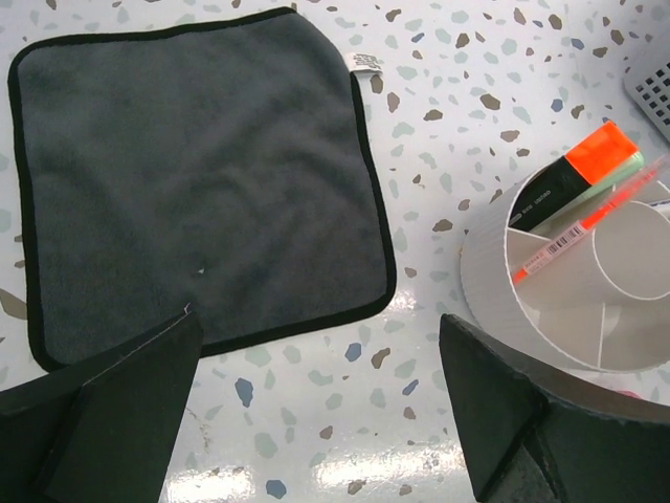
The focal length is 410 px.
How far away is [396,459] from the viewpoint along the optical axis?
12.31 inches

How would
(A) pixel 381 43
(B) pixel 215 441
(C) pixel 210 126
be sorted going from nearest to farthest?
(B) pixel 215 441 < (C) pixel 210 126 < (A) pixel 381 43

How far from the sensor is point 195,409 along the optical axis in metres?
0.302

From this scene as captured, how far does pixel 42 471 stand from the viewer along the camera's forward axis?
68 millimetres

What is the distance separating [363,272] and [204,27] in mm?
263

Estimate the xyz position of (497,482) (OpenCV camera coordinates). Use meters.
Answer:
(0.037, 0.054, 0.096)

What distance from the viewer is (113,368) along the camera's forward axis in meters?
0.091

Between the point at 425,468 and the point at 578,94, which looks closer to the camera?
the point at 425,468

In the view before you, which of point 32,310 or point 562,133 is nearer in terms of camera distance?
point 32,310

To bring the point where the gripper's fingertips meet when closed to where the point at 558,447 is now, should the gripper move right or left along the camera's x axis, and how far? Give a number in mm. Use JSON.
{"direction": "right", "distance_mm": 46}

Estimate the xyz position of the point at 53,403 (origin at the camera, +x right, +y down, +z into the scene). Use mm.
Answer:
(-51, 26, 71)

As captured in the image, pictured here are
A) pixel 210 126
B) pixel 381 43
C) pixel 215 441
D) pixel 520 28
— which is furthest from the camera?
pixel 520 28

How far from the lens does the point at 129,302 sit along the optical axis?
30.8cm

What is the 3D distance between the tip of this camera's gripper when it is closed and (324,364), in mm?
184

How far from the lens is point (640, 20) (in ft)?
1.445

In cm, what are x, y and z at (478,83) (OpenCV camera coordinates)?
(13.4, -16.7, 39.6)

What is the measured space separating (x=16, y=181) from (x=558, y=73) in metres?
0.503

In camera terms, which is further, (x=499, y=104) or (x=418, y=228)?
(x=499, y=104)

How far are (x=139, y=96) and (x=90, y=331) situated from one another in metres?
0.197

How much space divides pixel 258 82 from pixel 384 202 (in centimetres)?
15.5

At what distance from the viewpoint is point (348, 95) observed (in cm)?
36.3

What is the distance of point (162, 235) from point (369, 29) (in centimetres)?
27.2

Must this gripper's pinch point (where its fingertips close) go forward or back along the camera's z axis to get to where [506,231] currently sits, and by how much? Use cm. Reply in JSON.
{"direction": "forward", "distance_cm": 11.3}

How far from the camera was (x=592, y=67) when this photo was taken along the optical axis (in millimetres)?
419

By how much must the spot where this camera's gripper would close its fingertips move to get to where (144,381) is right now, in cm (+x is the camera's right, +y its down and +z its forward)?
(-4.2, 0.8, -4.4)

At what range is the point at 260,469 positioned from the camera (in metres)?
0.299

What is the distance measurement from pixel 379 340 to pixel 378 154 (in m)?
0.163
